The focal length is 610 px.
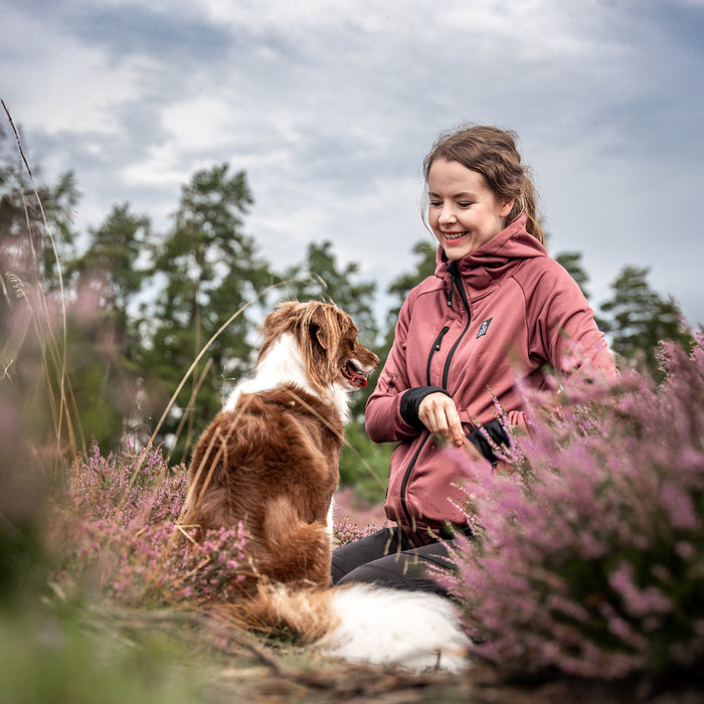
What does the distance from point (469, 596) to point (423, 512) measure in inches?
40.4

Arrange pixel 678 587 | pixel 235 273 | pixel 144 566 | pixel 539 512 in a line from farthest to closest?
pixel 235 273, pixel 144 566, pixel 539 512, pixel 678 587

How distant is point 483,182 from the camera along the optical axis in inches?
152

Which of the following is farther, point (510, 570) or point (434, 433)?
point (434, 433)

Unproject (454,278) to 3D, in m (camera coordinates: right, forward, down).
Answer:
(0.67, 4.01, -0.49)

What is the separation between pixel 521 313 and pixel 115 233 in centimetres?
3676

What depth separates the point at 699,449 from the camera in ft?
5.37

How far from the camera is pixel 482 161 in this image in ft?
12.6

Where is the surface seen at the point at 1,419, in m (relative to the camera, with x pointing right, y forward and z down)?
(-1.34, 2.32, 0.26)

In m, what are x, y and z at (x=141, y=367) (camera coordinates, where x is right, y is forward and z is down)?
(-9.44, 27.28, 0.70)

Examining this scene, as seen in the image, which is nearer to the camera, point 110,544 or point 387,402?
point 110,544

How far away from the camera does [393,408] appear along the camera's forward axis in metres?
3.68

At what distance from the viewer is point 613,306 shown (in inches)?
1272

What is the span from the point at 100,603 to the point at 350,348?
266 centimetres

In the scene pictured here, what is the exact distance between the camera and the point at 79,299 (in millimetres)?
3664

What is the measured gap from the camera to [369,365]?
180 inches

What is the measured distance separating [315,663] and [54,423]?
1.69m

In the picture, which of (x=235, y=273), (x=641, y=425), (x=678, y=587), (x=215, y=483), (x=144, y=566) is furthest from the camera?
(x=235, y=273)

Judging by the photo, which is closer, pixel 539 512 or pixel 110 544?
pixel 539 512

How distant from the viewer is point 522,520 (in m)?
2.13

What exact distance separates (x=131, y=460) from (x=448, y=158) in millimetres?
2951

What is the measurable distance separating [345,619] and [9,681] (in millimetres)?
1581

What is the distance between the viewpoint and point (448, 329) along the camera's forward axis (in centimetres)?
393
